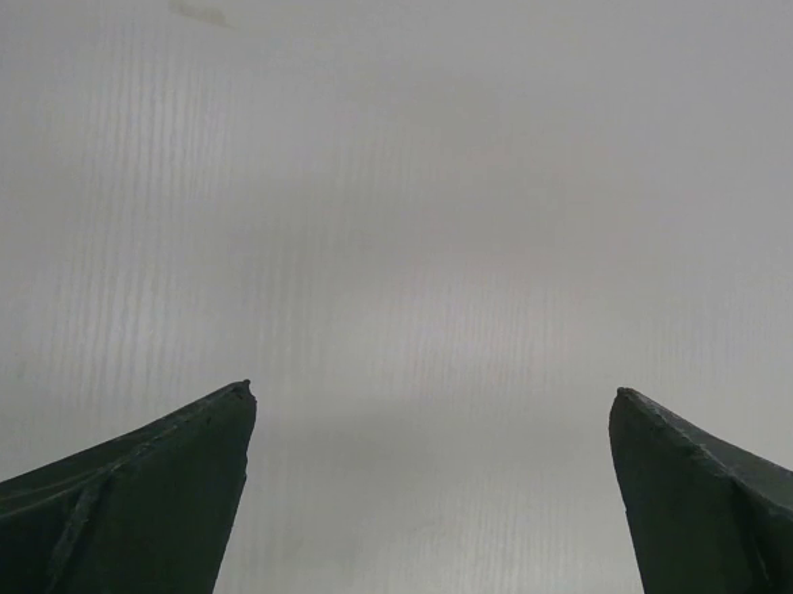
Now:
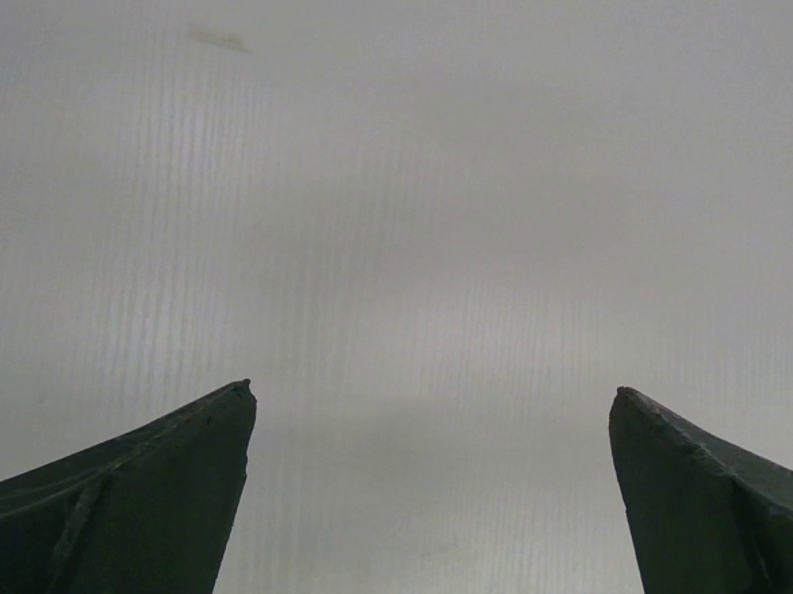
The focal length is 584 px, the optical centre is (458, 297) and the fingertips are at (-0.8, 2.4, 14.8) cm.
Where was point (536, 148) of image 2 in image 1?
[523, 143]
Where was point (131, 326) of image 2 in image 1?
[109, 325]
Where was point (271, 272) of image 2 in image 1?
[253, 268]
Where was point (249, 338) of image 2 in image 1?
[231, 336]
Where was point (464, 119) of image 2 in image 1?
[449, 112]
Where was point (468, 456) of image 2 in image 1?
[456, 449]
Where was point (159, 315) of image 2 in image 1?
[137, 314]
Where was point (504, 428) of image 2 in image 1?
[493, 422]
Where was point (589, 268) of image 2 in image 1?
[578, 266]
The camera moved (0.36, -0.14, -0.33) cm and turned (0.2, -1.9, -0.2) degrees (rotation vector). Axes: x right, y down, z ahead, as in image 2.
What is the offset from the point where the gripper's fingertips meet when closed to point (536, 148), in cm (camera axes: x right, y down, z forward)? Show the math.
Match in image 1: (523, 143)
Lens distortion: small
Without the rotation = (523, 143) rotated by (-0.2, 1.9, 0.2) degrees = (543, 145)
Parallax in x = 543 - 536 = 7 px, too small to triangulate
Depth by eye ≈ 31.2 cm
Right of the camera = (x - centre x) × depth / focal length = (536 - 458) × 31.2 / 584 = 4.2 cm
Down from the camera = (y - centre y) × depth / focal length = (148 - 297) × 31.2 / 584 = -8.0 cm
Offset = (right, down, depth) - fingertips = (4.2, -8.0, 31.2) - (-0.8, 2.4, 14.8) = (5.0, -10.4, 16.4) cm
If I closed now, would that point be between the fingertips? no
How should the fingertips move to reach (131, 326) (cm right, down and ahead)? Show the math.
Match in image 1: (109, 325)
Lens distortion: small
Without the rotation = (109, 325) rotated by (-0.2, 1.9, 0.2) degrees = (135, 325)
Parallax in x = 135 - 131 = 4 px, too small to triangulate
Depth by eye ≈ 25.3 cm
Right of the camera = (x - centre x) × depth / focal length = (131 - 458) × 25.3 / 584 = -14.2 cm
Down from the camera = (y - centre y) × depth / focal length = (326 - 297) × 25.3 / 584 = 1.3 cm
Offset = (right, down, depth) - fingertips = (-14.2, 1.3, 25.3) - (-0.8, 2.4, 14.8) = (-13.4, -1.1, 10.5) cm
If I closed now, would that point be between the fingertips? no
